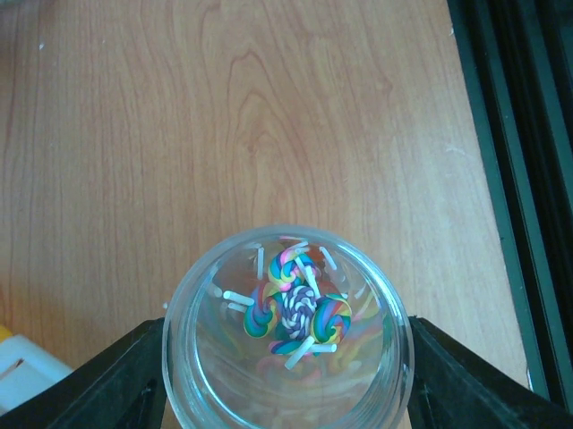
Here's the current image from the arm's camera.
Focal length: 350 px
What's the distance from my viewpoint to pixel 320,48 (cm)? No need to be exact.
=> 23 centimeters
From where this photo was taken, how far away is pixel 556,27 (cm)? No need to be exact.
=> 22 centimeters
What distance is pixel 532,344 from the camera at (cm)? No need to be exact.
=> 20 centimeters
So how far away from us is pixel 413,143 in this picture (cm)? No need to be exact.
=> 22 centimeters
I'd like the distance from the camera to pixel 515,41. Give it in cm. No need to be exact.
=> 22 centimeters
